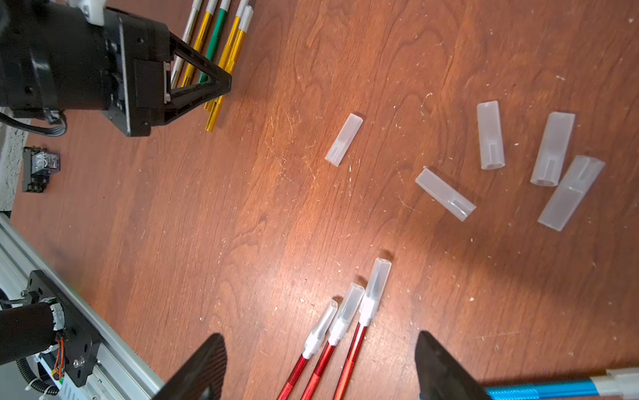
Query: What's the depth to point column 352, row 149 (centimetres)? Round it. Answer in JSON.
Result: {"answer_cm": 21}
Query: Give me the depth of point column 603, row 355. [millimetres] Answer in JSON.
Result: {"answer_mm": 140}
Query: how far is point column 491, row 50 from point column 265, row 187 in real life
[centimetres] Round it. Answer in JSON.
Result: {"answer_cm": 20}
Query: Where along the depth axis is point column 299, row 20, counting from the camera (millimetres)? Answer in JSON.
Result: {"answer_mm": 236}
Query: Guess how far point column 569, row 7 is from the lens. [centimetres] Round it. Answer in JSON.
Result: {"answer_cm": 16}
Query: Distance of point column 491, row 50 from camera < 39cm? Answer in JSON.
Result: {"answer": true}
